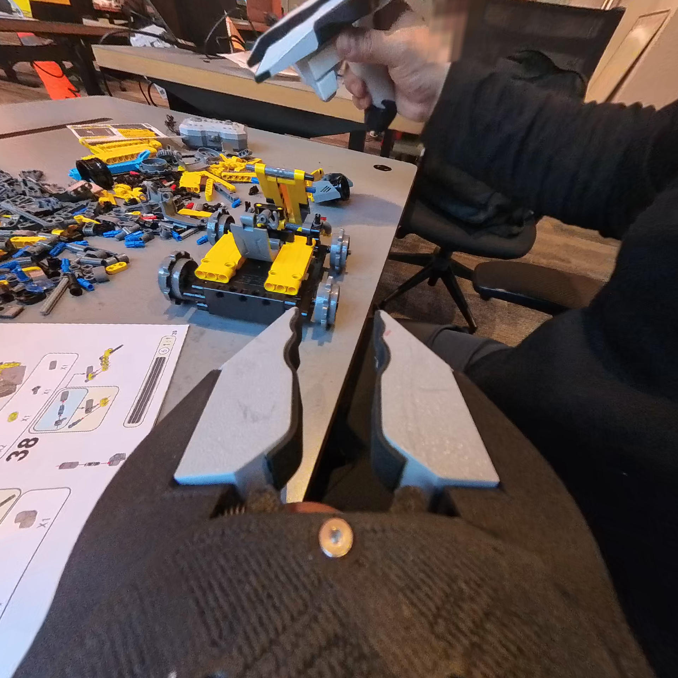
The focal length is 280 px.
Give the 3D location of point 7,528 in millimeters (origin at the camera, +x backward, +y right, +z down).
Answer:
(-111, -129, 74)

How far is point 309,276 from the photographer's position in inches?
8.90

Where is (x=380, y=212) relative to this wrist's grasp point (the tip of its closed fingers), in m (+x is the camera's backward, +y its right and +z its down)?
(-0.245, 0.059, -0.162)

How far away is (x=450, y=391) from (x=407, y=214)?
3.409ft

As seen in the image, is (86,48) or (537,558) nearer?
(537,558)

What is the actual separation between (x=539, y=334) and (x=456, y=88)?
26.1cm

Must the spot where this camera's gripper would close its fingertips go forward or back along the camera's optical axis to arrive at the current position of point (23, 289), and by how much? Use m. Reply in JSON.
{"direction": "forward", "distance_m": 0.057}

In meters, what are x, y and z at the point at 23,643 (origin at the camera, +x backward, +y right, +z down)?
(-0.091, -0.101, 0.098)

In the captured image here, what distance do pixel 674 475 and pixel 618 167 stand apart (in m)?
0.286

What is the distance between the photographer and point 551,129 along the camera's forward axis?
0.924 ft

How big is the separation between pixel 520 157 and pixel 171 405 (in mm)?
392

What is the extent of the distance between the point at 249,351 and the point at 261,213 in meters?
0.149

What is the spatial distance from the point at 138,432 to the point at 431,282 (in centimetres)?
144.0

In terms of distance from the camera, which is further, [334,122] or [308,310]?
[334,122]

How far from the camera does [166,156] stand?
0.408 metres

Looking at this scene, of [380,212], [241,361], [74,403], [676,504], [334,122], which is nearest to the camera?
[241,361]

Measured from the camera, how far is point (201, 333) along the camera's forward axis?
20.7cm

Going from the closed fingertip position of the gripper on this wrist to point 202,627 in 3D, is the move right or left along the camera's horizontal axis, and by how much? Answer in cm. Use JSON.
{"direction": "left", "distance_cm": 1.9}

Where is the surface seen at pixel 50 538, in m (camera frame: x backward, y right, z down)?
(-0.110, -0.111, 0.077)

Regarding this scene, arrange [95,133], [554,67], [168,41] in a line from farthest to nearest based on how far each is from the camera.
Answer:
[554,67] → [168,41] → [95,133]

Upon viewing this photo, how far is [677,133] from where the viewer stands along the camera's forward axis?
23.7 cm

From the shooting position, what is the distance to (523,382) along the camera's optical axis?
8.76 inches

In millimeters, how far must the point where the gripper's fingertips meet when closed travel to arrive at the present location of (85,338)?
174

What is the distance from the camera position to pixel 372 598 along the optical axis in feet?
0.142

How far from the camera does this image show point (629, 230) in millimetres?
192

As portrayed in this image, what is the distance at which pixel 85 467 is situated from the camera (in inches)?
5.24

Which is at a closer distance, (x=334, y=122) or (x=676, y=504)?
(x=676, y=504)
